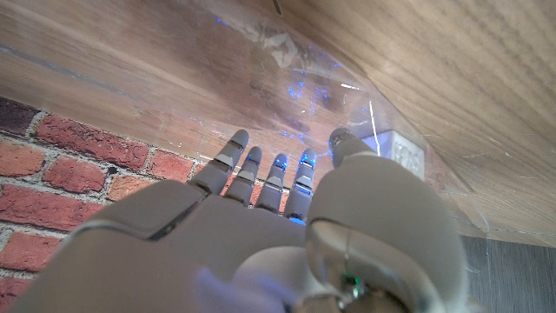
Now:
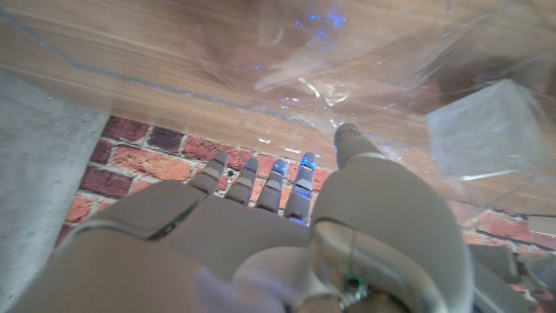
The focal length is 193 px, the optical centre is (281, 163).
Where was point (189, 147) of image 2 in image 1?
[47, 129]
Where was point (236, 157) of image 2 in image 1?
[124, 151]
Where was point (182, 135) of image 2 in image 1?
[35, 111]
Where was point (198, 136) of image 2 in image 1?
[65, 117]
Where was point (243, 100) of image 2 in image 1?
[98, 76]
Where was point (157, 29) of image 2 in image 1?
out of view
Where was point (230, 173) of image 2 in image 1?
[112, 170]
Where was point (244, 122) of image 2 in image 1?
[117, 107]
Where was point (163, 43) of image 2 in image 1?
out of view
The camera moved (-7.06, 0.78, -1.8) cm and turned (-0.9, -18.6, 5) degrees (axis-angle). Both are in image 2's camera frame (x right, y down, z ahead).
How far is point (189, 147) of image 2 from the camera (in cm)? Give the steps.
Same point in image 1: (47, 129)
Lens distortion: small
Without the rotation = (47, 129) rotated by (0.9, 18.6, -5) degrees = (159, 148)
Disparity in x = 159 - 189 = -30 px
Pixels from centre = 159 - 281 = -122 px
Depth = (focal length · move right - pixels from centre · move ahead) / disparity = (193 · (-7.06) - (-122) · (-1.8)) / (-30) = (-1362.58 - 219.6) / (-30) = -1582.18 / (-30) = 52.7 cm
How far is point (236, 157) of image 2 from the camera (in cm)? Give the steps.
Same point in image 1: (124, 151)
Lens distortion: small
Without the rotation = (124, 151) rotated by (0.9, 18.6, -5) degrees = (208, 159)
Disparity in x = 208 - 236 = -28 px
Pixels from centre = 208 - 281 = -73 px
Depth = (focal length · move right - pixels from centre · move ahead) / disparity = (193 · (-7.06) - (-73) · (-1.8)) / (-28) = (-1362.58 - 131.4) / (-28) = -1493.98 / (-28) = 53.4 cm
